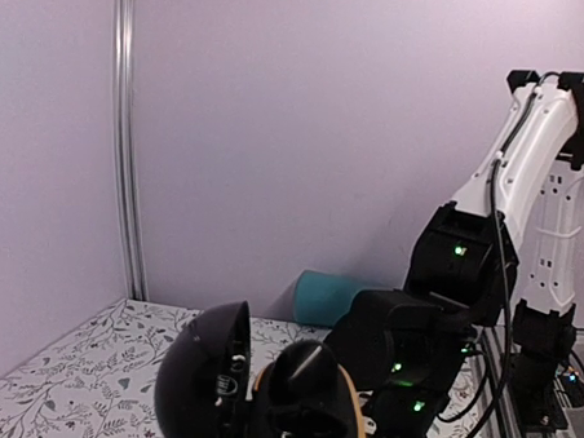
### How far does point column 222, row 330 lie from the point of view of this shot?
9.1cm.

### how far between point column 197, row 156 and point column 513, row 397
69.7cm.

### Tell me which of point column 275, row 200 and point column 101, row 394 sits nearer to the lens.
Point column 101, row 394.

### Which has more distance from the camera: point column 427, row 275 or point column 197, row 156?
Point column 197, row 156.

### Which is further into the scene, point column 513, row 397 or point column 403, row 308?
Point column 513, row 397.

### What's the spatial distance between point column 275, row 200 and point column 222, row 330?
73.6cm.

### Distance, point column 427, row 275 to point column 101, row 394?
48.6cm.

